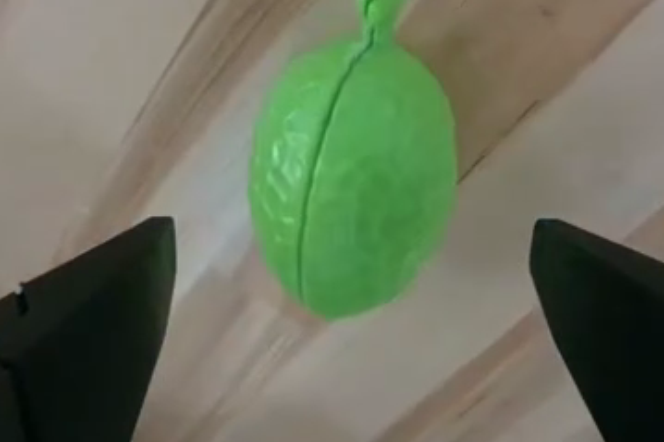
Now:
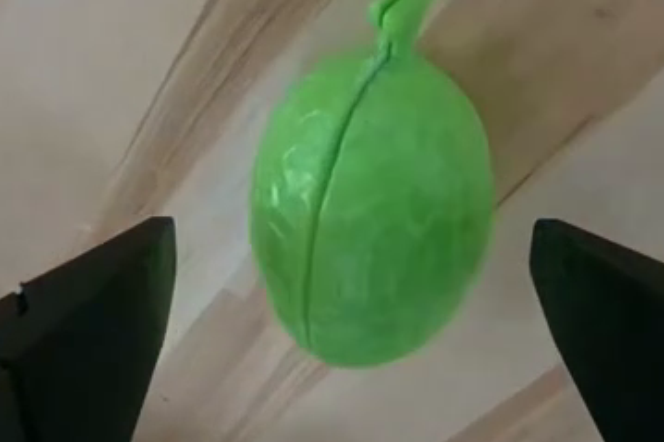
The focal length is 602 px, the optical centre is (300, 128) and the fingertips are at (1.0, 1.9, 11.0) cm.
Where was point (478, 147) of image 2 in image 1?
[446, 118]
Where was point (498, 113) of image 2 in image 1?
[461, 95]
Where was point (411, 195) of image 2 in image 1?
[391, 155]
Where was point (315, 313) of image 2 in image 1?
[308, 264]
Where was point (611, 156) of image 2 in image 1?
[556, 134]
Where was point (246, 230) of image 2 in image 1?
[242, 195]
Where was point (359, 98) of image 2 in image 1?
[348, 74]
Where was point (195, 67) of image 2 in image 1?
[195, 57]
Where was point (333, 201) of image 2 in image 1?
[325, 160]
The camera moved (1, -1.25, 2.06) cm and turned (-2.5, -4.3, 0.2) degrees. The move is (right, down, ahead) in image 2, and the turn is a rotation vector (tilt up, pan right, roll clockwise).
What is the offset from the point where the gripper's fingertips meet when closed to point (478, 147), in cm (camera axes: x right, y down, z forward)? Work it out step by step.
Same point in image 1: (446, 118)
Lens distortion: small
Corrected for the turn = (446, 118) rotated by (2.5, 4.3, -0.2) degrees = (495, 91)
Parallax in y = 91 - 147 = -56 px
Pixels from centre = 91 - 128 = -37 px
Depth = (focal length * move down - pixels from centre * move ahead) / parallax = (602 * (-1.25) - (-37) * 2.06) / (-56) = (-752.5 - (-76.22)) / (-56) = -676.28 / (-56) = 12.1 cm
Right of the camera = (x - centre x) * depth / focal length = (478 - 300) * 12.1 / 602 = 3.6 cm
Down from the camera = (y - centre y) * depth / focal length = (147 - 128) * 12.1 / 602 = 0.4 cm
From the fingertips = (right, down, depth) - fingertips = (3.6, 0.4, 12.1) - (1.0, 1.9, 11.0) = (2.6, -1.5, 1.1) cm
If I closed now, would that point be between the fingertips? no
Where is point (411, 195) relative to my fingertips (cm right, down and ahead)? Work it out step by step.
Same point in image 1: (391, 155)
Lens distortion: small
Corrected for the turn = (391, 155) rotated by (2.5, 4.3, -0.2) degrees = (438, 128)
Parallax in y = 128 - 195 = -67 px
Pixels from centre = 128 - 128 = 0 px
Depth = (focal length * move down - pixels from centre * move ahead) / parallax = (602 * (-1.25) - 0 * 2.06) / (-67) = (-752.5 - 0) / (-67) = -752.5 / (-67) = 11.2 cm
Right of the camera = (x - centre x) * depth / focal length = (411 - 300) * 11.2 / 602 = 2.1 cm
Down from the camera = (y - centre y) * depth / focal length = (195 - 128) * 11.2 / 602 = 1.2 cm
From the fingertips = (right, down, depth) - fingertips = (2.1, 1.2, 11.2) - (1.0, 1.9, 11.0) = (1.1, -0.7, 0.2) cm
If I closed now, would that point be between the fingertips? yes
